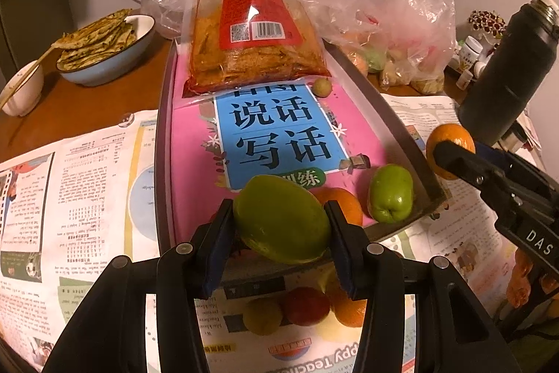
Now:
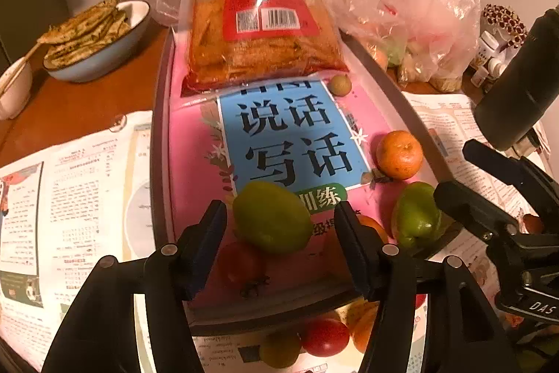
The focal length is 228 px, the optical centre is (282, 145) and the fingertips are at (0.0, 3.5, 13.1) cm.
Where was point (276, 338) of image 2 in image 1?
[259, 306]
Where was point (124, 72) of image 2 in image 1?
[132, 77]
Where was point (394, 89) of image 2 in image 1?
[371, 89]
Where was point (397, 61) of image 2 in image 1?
[378, 66]
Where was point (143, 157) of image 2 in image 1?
[148, 147]
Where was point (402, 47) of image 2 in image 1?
[381, 53]
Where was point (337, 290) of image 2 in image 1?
[317, 256]
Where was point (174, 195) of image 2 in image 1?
[174, 176]
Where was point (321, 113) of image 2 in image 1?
[304, 111]
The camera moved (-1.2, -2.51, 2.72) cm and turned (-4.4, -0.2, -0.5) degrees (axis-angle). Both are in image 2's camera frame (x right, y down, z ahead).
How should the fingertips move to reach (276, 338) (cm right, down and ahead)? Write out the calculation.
Same point in image 1: (259, 306)
Lens distortion: too large to triangulate
Depth ≈ 10.0 cm
Right of the camera ≈ -0.3 cm
Down from the camera ≈ 11.5 cm
From the fingertips = (right, down, depth) - fingertips = (-0.3, 11.5, 10.0) - (0.0, 3.5, 13.1) = (-0.3, 8.0, -3.1) cm
Between the fingers? no
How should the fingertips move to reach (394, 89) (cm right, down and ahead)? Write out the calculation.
Same point in image 1: (371, 89)
Lens distortion: too large to triangulate
Depth ≈ 21.4 cm
Right of the camera ≈ 11.8 cm
Down from the camera ≈ -6.0 cm
From the fingertips = (right, down, depth) - fingertips = (11.8, -6.0, 21.4) - (0.0, 3.5, 13.1) = (11.8, -9.5, 8.3) cm
Between the fingers? no
